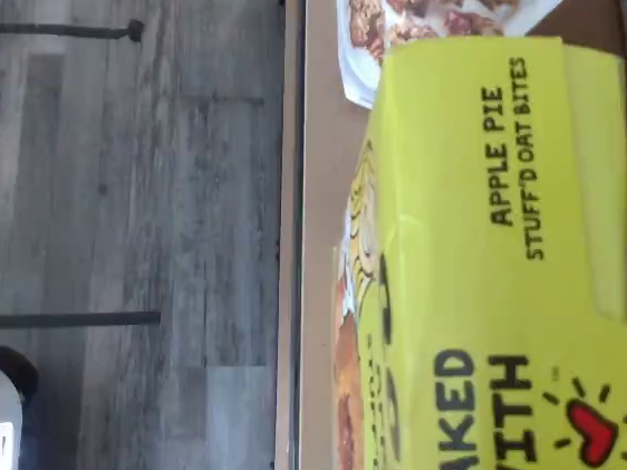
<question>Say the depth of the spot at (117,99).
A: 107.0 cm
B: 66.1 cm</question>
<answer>A</answer>
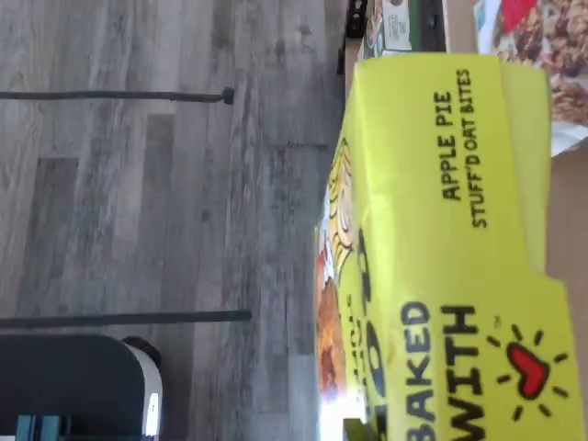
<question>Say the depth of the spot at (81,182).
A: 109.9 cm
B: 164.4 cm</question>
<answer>A</answer>
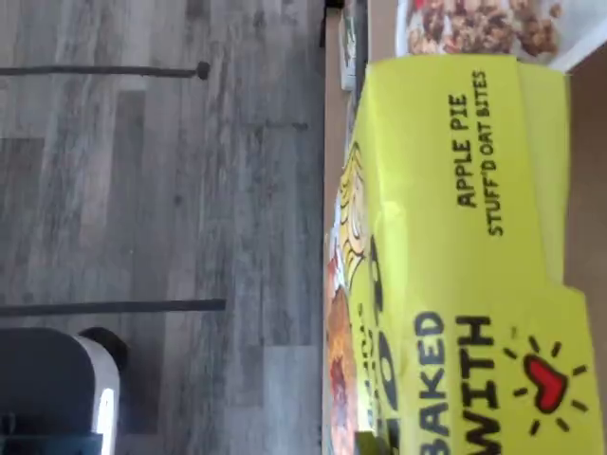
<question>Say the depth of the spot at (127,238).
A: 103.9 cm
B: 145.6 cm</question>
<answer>A</answer>
